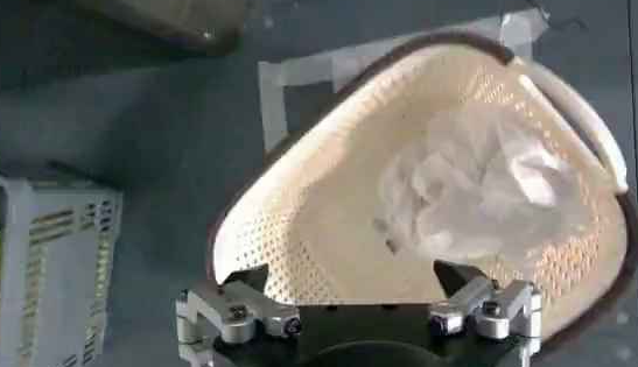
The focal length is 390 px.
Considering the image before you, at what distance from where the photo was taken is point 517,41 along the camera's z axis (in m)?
0.512

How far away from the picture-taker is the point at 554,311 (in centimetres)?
34.2

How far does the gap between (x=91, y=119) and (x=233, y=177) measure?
303mm

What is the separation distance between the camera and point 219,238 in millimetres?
410

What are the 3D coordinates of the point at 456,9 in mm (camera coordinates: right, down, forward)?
(195, -246, 533)

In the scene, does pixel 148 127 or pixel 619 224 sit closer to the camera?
pixel 619 224

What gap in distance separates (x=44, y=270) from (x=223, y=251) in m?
0.312

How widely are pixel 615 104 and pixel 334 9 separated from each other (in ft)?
1.356

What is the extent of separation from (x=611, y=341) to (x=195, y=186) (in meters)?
0.670

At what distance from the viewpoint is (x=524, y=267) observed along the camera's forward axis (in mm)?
367

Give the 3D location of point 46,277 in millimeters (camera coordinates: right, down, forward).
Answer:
(-382, 132, 556)

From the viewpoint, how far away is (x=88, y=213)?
61.1cm

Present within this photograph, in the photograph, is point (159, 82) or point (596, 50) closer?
point (596, 50)

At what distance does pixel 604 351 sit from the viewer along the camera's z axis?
0.510m

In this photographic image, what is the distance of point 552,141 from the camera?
12.90 inches

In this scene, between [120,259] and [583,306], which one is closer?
[583,306]

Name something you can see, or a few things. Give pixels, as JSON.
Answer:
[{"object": "cream laundry basket", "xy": [314, 206]}]

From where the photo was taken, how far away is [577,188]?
0.326m
